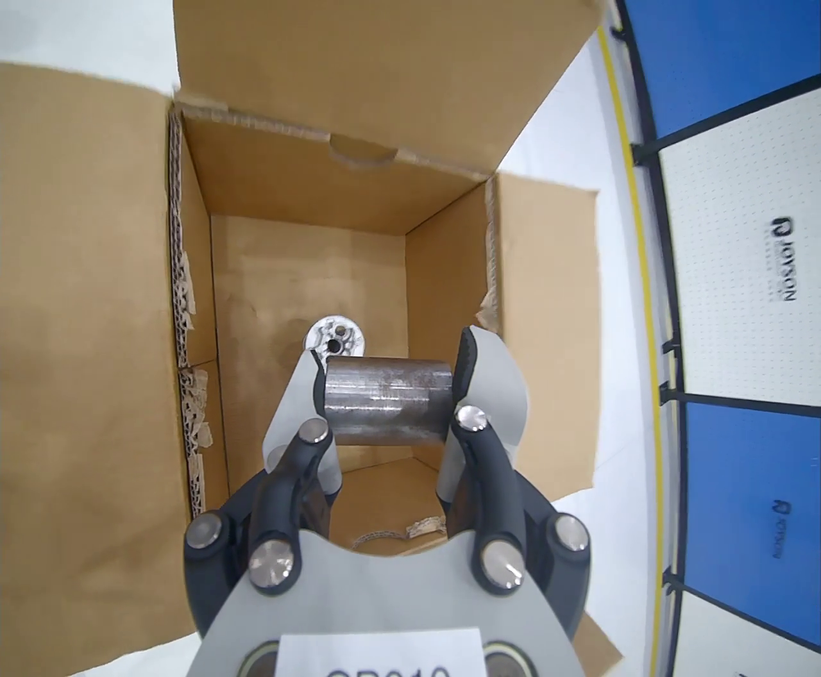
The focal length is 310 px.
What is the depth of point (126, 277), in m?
0.15
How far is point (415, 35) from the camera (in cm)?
14.4
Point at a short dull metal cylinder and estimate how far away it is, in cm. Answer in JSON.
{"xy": [384, 401], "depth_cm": 10.9}
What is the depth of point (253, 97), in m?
0.17
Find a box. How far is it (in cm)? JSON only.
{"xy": [288, 193], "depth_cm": 26.7}
